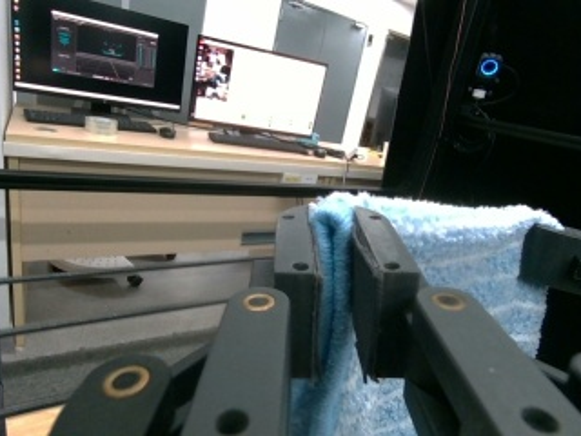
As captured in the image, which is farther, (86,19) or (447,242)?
(86,19)

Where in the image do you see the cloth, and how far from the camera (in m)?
(456, 273), 0.155 m

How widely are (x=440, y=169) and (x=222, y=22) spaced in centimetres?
301.9

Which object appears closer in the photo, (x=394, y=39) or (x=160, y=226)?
(x=160, y=226)

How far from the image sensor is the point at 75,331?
1427mm

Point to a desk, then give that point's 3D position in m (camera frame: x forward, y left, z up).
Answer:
(128, 144), at (1.261, 0.525, 0.239)

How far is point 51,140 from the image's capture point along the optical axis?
113.1 cm

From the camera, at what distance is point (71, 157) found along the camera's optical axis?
1.152m

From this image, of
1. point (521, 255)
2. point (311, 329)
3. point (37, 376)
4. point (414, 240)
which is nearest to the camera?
point (311, 329)

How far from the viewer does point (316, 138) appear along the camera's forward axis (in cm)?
196.0

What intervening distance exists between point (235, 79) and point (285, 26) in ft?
9.122

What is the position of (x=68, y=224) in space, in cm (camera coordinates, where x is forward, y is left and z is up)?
(126.5, 72.4, -2.0)

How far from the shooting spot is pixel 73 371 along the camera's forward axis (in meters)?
1.259

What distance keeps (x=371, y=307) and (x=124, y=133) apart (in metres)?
1.465

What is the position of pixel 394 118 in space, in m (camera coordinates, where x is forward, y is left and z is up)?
(1.433, -0.380, 0.361)

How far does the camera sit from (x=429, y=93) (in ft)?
4.614

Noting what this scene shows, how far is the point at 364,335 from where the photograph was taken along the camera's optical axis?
8.2 cm

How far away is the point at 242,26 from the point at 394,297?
13.814 feet

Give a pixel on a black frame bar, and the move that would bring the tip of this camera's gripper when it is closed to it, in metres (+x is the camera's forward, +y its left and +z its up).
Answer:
(84, 180), offset (0.818, 0.502, 0.096)

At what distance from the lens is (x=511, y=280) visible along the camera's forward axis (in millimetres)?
174
